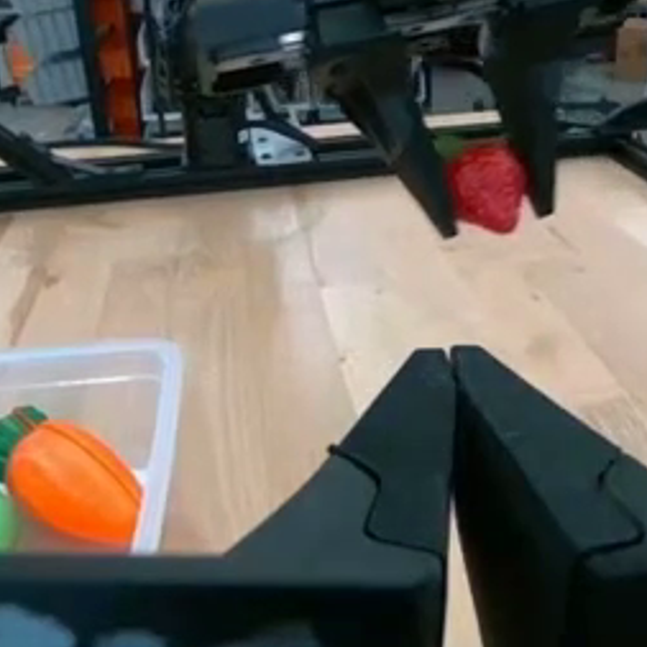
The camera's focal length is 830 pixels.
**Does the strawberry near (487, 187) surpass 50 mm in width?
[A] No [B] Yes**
[A] No

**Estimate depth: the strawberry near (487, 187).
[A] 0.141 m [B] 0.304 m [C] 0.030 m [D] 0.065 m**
[B] 0.304 m

